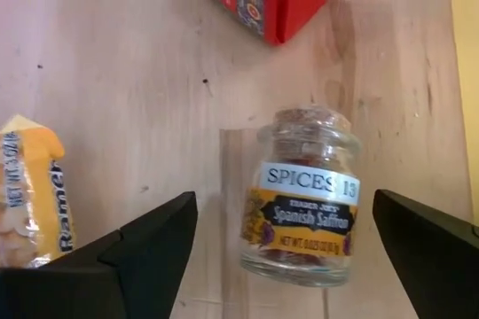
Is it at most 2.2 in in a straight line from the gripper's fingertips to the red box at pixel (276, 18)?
no

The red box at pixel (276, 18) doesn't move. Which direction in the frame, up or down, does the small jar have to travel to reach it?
up

